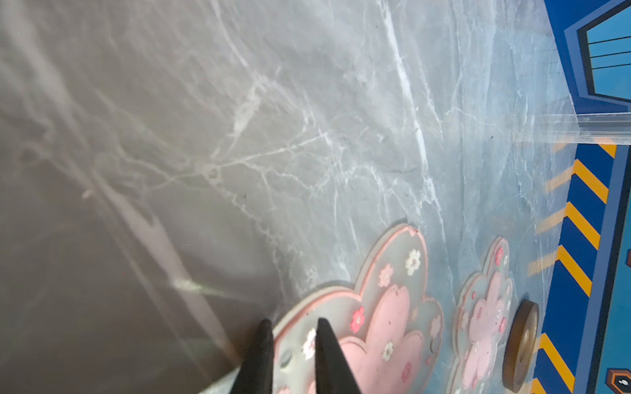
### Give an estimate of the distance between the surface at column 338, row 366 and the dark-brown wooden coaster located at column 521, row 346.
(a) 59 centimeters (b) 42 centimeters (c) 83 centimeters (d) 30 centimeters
b

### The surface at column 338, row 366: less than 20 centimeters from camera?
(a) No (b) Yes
b

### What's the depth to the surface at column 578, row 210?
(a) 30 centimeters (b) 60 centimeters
b

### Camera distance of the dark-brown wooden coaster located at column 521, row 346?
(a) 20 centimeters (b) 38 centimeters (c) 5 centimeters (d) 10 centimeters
b

